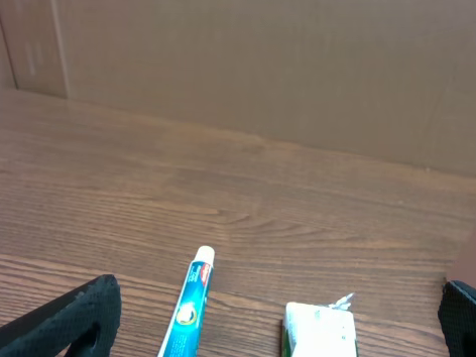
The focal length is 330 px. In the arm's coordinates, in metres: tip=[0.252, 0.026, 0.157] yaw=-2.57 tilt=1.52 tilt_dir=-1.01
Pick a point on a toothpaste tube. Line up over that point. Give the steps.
Toothpaste tube: pixel (188, 326)
Spot straight below the gripper: below the image
Error right in the image ≈ -0.043 m
Error up in the image ≈ 0.093 m
Image right, in the arm's axes = (cos(yaw), sin(yaw)) = (cos(-2.57), sin(-2.57)) = (-0.841, -0.541)
Image up, in the arm's axes = (-sin(yaw), cos(yaw)) = (0.541, -0.841)
Move = error right × image right + error up × image up = -0.043 × (-0.841, -0.541) + 0.093 × (0.541, -0.841) = (0.086, -0.055) m
New position = tip + move = (0.252, 0.026) + (0.086, -0.055) = (0.338, -0.029) m
Distance to move = √(0.086² + (-0.055)²) = 0.102 m
Lined up already (within 0.02 m)? 0.102 ≥ 0.02, so no
